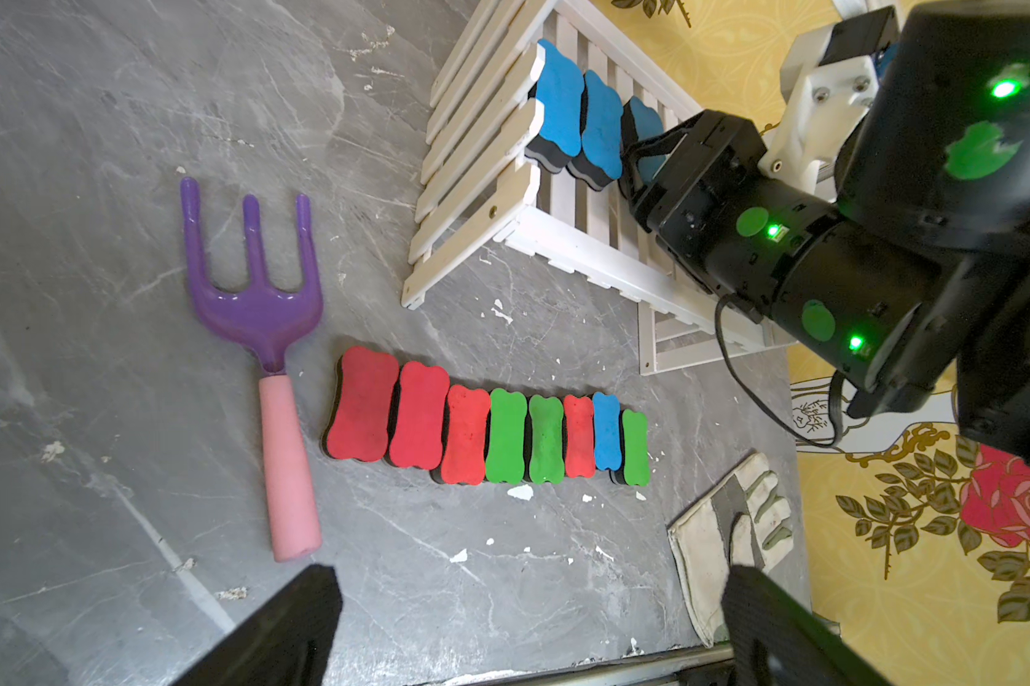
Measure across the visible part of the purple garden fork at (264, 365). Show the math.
Actual size ≈ 20.7 cm
Endpoints: (243, 200), (290, 559)
Apparent size = sqrt((290 - 243)^2 + (559 - 200)^2) = 362 px
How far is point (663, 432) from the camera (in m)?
0.488
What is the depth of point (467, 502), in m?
0.328
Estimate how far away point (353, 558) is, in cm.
27.3
